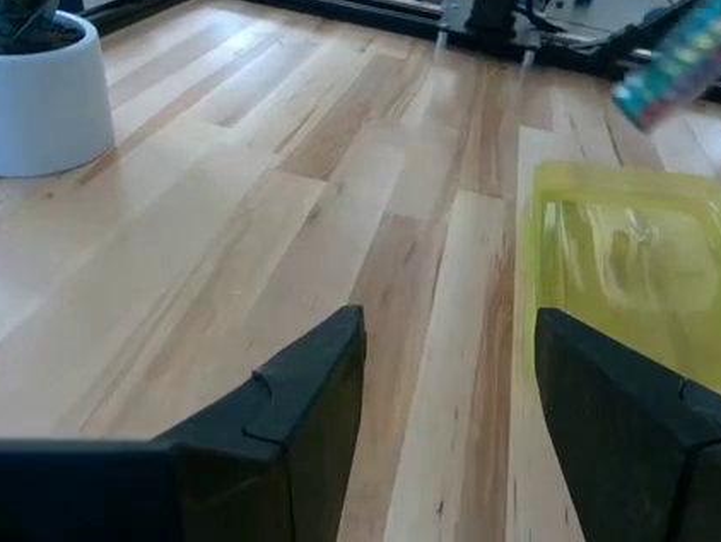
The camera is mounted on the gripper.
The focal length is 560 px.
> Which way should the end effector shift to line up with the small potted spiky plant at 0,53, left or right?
left
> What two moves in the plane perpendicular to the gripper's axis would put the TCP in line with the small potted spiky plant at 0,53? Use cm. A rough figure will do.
left: 24 centimetres, up: 5 centimetres
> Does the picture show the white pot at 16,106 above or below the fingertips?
above
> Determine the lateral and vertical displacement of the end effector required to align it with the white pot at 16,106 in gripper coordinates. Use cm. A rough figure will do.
left: 23 centimetres, up: 2 centimetres
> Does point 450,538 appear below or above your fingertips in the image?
below
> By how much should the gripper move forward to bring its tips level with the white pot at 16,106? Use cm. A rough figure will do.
21 centimetres
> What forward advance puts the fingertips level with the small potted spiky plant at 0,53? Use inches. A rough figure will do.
9 inches
